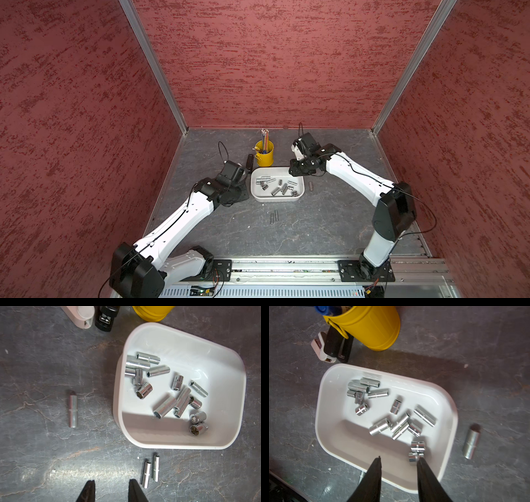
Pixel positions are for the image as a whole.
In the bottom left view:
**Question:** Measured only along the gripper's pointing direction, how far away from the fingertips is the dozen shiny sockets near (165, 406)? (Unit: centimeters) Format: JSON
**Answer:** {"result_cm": 16.2}

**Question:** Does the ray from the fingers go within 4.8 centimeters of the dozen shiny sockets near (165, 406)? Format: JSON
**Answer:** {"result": false}

